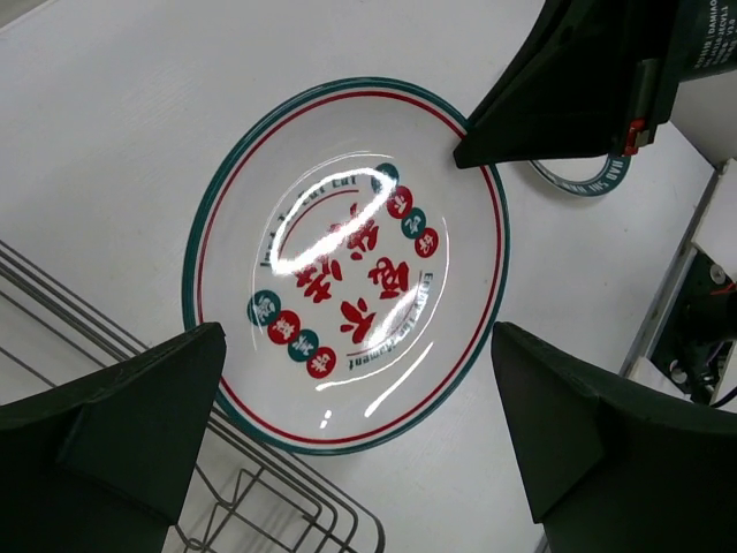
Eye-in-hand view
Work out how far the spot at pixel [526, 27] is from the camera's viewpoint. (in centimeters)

60.6

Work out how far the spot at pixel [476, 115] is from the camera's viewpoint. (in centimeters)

24.5

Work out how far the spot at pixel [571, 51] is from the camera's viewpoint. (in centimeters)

21.3

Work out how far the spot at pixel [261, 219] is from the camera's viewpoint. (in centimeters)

20.6

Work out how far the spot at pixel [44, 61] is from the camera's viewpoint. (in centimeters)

38.9

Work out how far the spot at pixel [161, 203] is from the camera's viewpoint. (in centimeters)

40.0

